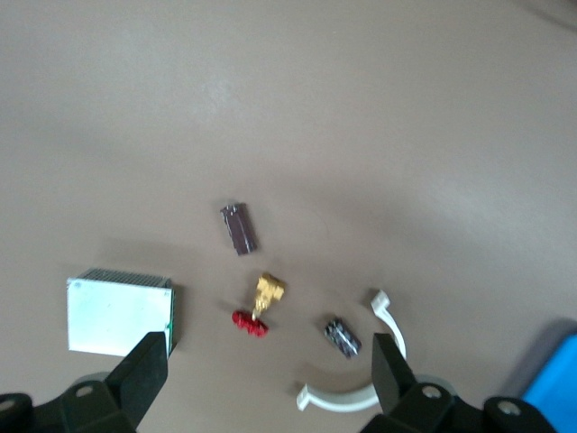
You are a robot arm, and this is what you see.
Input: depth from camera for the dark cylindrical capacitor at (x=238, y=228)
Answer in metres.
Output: 0.430
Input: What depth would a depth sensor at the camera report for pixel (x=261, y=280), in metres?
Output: 0.446
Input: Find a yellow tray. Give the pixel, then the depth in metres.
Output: not visible
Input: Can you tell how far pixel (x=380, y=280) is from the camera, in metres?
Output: 0.469
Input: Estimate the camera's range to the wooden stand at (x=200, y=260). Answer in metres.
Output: not visible
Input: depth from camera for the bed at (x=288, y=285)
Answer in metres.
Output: bed not found
